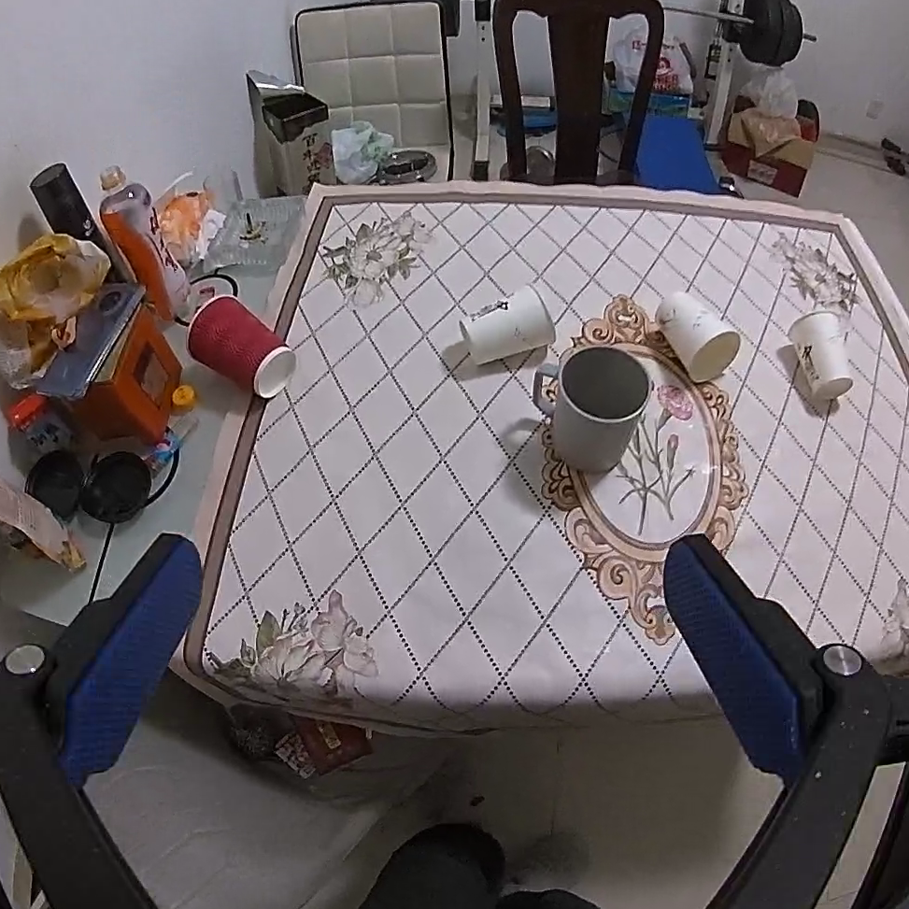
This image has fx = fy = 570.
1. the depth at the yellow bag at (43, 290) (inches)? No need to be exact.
About 21 inches.
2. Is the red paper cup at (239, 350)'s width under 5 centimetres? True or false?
false
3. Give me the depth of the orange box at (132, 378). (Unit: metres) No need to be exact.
The depth is 0.55 metres.
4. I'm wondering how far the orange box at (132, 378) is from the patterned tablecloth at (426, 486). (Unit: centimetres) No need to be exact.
Around 33 centimetres.
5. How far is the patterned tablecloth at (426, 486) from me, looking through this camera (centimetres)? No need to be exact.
The patterned tablecloth at (426, 486) sits about 55 centimetres away.
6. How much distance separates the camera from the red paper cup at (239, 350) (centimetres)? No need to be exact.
It's about 59 centimetres away.
